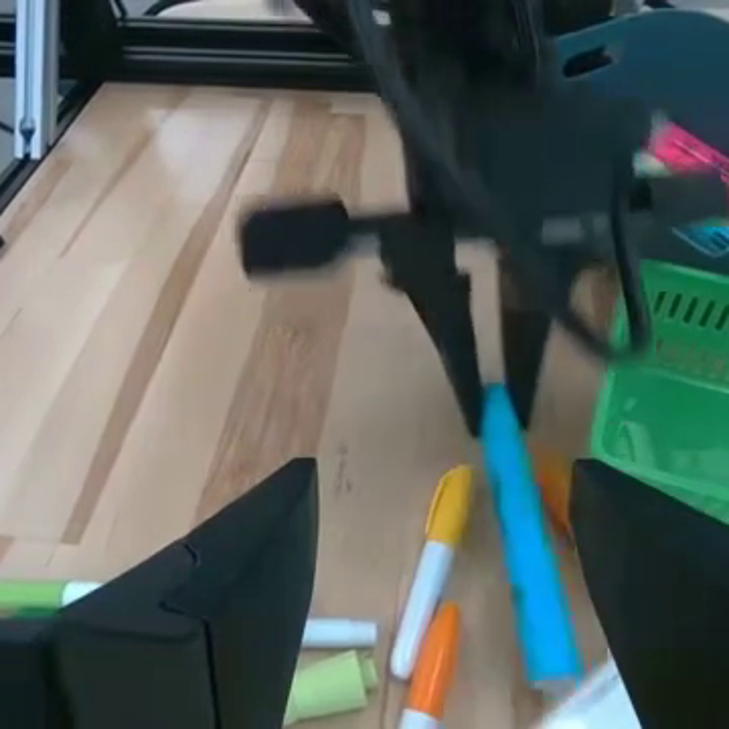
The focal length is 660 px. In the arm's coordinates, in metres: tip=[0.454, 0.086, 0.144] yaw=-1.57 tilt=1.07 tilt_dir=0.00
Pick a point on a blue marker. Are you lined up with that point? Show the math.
Blue marker: at (527, 555)
Spot straight below the gripper: (409, 707)
Gap right in the picture ≈ 0.039 m
Gap up in the picture ≈ 0.039 m
Picture right, in the arm's axes = (cos(yaw), sin(yaw)) = (cos(-1.57), sin(-1.57)) = (0.001, -1.000)
Picture up, in the arm's axes = (-sin(yaw), cos(yaw)) = (1.000, 0.001)
Move = gap right × picture right + gap up × picture up = 0.039 × (0.001, -1.000) + 0.039 × (1.000, 0.001) = (0.039, -0.039) m
Goal = tip + move = (0.454, 0.086) + (0.039, -0.039) = (0.493, 0.047) m
Distance to move = √(0.039² + (-0.039)²) = 0.055 m
Lined up (within 0.02 m)? 0.055 ≥ 0.02, so no
